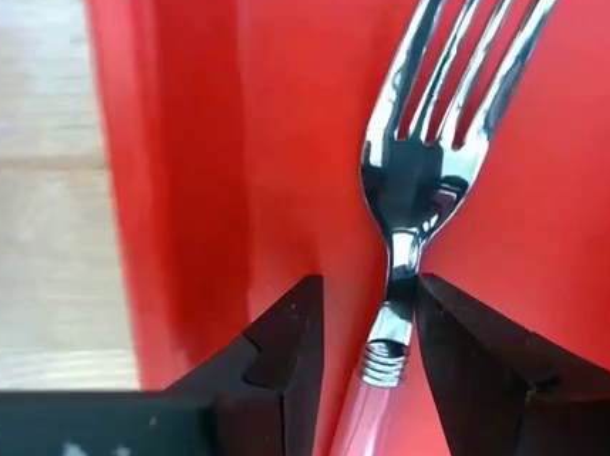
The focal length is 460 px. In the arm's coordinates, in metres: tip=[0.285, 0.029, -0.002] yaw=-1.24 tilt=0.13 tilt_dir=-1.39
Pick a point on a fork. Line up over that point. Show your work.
Fork: at (413, 192)
Where the gripper would land: (362, 289)
Offset right in the image ≈ 0.010 m
Offset up in the image ≈ 0.026 m
Image right, in the arm's axes = (cos(yaw), sin(yaw)) = (cos(-1.24), sin(-1.24)) = (0.325, -0.946)
Image up, in the arm's axes = (-sin(yaw), cos(yaw)) = (0.946, 0.325)
Move = offset right × image right + offset up × image up = 0.010 × (0.325, -0.946) + 0.026 × (0.946, 0.325) = (0.028, -0.001) m
Target = tip + move = (0.285, 0.029) + (0.028, -0.001) = (0.313, 0.028) m
Distance to move = √(0.028² + (-0.001)²) = 0.028 m
Lined up already (within 0.02 m)? 0.028 ≥ 0.02, so no
